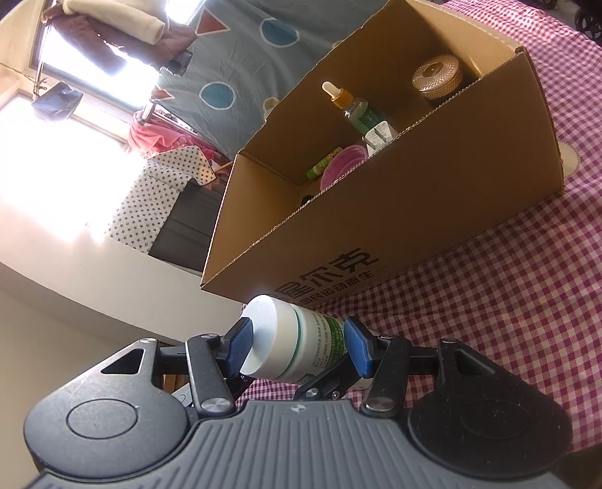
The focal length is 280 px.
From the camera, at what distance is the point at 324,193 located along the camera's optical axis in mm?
152

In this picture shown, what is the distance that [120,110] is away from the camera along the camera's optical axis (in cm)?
158.0

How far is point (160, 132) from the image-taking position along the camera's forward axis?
153.8 centimetres

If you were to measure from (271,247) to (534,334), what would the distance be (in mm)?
185

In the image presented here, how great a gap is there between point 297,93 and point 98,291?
2.965 ft

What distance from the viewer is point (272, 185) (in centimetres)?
37.3

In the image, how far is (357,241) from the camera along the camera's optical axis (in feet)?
0.618

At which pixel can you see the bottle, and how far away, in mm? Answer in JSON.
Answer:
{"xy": [294, 342], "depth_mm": 124}

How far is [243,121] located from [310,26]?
704 mm

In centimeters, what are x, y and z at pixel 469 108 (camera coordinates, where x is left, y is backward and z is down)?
(-7.6, -9.6, -6.6)

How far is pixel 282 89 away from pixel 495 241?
4.996ft

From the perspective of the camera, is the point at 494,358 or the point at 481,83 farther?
the point at 494,358

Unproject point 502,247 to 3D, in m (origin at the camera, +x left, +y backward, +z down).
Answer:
(-0.137, -0.154, -0.007)

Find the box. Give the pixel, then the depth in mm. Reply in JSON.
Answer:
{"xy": [433, 211], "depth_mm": 156}

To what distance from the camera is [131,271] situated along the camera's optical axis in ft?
2.943

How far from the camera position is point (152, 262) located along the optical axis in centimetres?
96.5

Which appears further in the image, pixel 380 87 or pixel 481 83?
pixel 380 87

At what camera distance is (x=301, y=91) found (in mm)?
290

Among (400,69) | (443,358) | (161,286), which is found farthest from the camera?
(161,286)
